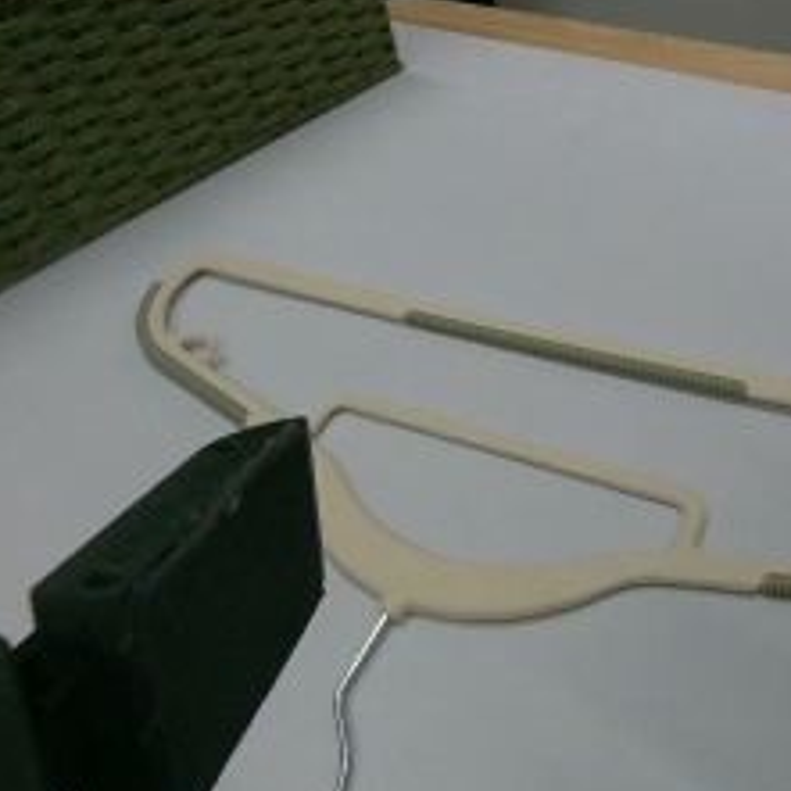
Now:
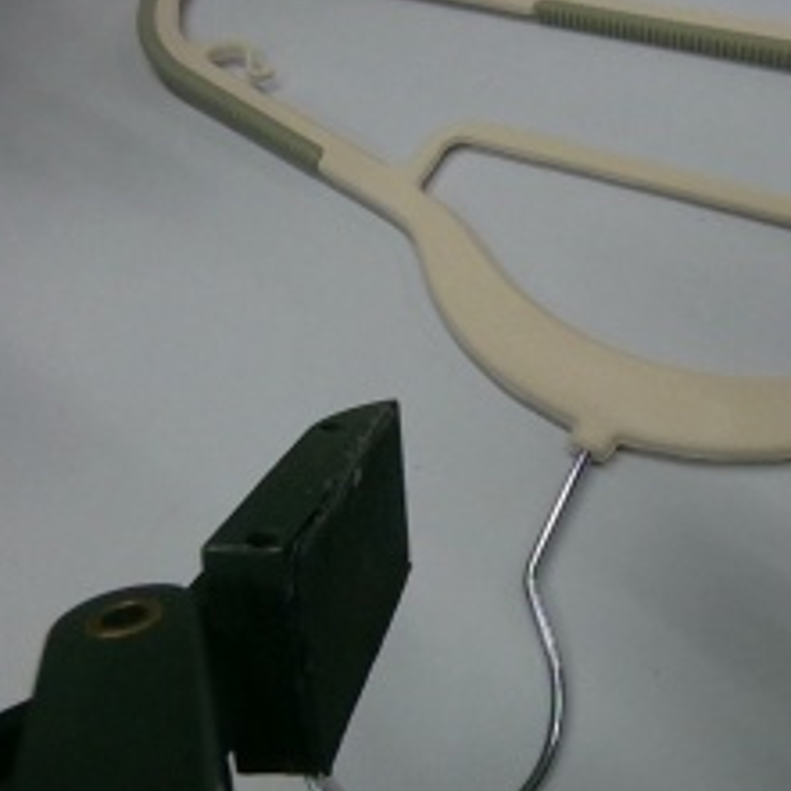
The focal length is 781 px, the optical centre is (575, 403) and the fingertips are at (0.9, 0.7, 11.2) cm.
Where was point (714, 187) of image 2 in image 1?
[501, 441]
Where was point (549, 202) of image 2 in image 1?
[394, 449]
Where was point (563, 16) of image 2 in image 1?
[423, 322]
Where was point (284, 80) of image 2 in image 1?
[231, 361]
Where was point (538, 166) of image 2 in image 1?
[391, 424]
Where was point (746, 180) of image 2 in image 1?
[522, 436]
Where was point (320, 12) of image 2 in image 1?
[263, 315]
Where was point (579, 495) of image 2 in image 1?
[380, 644]
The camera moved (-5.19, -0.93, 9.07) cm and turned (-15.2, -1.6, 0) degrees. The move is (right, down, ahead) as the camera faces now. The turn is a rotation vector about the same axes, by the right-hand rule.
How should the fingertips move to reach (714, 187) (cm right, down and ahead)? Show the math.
Match in image 1: (501, 441)
Lens distortion: small
With the camera's turn undone = (501, 441) rotated by (15.2, 1.6, 0) degrees = (522, 231)
Disparity in x = 522 − 714 = -192 px
Pixels from centre = 522 − 575 = -53 px
Depth = (focal length × move right − pixels from centre × move ahead) / disparity = (781 × (-5.19) − (-53) × 9.07) / (-192) = (-4053.39 − (-480.71)) / (-192) = -3572.68 / (-192) = 18.6 cm
Right of the camera = (x − centre x) × depth / focal length = (714 − 575) × 18.6 / 781 = 3.3 cm
Down from the camera = (y − centre y) × depth / focal length = (187 − 403) × 18.6 / 781 = -5.1 cm
Offset = (right, down, depth) − fingertips = (3.3, -5.1, 18.6) − (0.9, 0.7, 11.2) = (2.4, -5.8, 7.4) cm
If I closed now, would that point be between the fingertips? no
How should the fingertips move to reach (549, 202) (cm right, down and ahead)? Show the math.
Match in image 1: (394, 449)
Lens distortion: small
With the camera's turn undone = (394, 449) rotated by (15.2, 1.6, 0) degrees = (414, 240)
Disparity in x = 414 − 549 = -135 px
Pixels from centre = 414 − 575 = -161 px
Depth = (focal length × move right − pixels from centre × move ahead) / disparity = (781 × (-5.19) − (-161) × 9.07) / (-135) = (-4053.39 − (-1460.27)) / (-135) = -2593.12 / (-135) = 19.2 cm
Right of the camera = (x − centre x) × depth / focal length = (549 − 575) × 19.2 / 781 = -0.6 cm
Down from the camera = (y − centre y) × depth / focal length = (202 − 403) × 19.2 / 781 = -4.9 cm
Offset = (right, down, depth) − fingertips = (-0.6, -4.9, 19.2) − (0.9, 0.7, 11.2) = (-1.5, -5.6, 8.0) cm
If I closed now, would that point be between the fingertips? no
